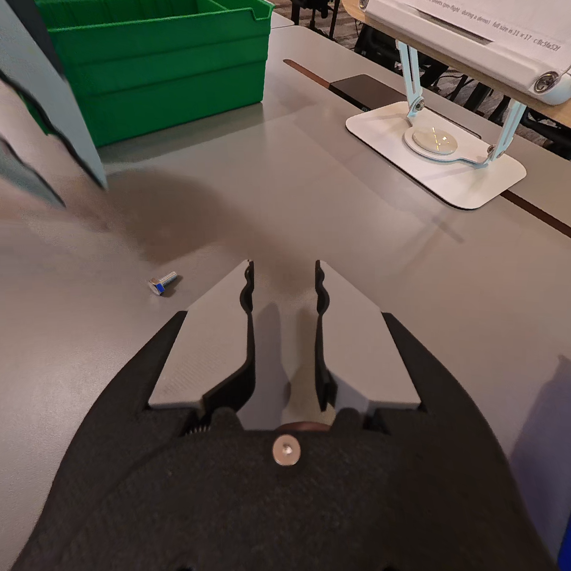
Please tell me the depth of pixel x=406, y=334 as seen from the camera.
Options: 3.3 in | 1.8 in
3.3 in

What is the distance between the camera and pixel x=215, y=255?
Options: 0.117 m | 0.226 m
0.226 m

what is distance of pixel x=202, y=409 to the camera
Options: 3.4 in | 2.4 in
2.4 in

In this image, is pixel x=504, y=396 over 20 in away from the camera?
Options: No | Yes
No

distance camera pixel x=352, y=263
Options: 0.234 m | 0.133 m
0.234 m

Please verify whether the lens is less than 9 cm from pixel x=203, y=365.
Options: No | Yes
Yes

